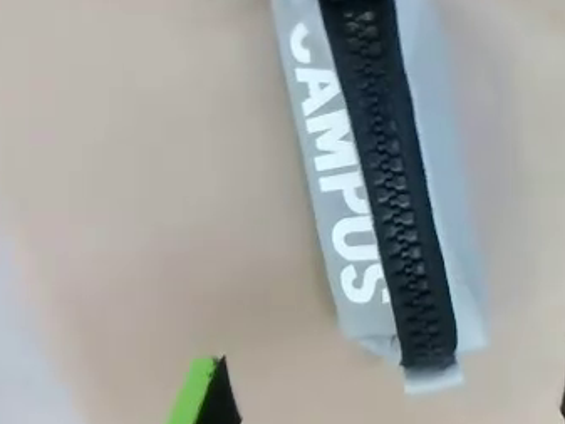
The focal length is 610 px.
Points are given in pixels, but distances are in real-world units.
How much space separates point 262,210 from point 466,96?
134mm

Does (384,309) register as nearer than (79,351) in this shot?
Yes

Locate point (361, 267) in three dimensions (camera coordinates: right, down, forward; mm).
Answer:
(41, 29, 317)

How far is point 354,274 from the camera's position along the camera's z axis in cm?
32.1

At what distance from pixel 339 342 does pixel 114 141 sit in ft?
0.587

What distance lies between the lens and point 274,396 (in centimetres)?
36.8

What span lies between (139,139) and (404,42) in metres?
0.171

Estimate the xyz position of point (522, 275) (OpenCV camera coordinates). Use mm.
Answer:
(144, 40, 346)

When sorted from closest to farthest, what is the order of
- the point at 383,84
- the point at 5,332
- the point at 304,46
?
the point at 383,84 → the point at 304,46 → the point at 5,332

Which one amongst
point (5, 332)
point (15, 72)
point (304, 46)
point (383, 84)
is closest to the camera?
point (383, 84)

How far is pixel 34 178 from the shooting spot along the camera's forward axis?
356mm

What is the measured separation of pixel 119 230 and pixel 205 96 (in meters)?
0.095

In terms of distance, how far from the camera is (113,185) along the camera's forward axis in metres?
0.353

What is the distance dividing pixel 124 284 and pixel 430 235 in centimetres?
19.6

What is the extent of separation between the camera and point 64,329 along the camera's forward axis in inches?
14.60

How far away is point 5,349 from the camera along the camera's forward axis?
3.624 ft

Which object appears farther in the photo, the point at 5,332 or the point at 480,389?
the point at 5,332

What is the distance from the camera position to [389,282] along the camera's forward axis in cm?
26.6

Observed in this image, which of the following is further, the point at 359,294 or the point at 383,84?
the point at 359,294

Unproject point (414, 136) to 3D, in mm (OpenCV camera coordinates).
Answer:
(54, -31, 242)

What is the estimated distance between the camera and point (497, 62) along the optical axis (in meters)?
0.326

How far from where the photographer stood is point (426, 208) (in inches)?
9.80

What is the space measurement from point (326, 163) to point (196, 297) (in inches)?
4.55
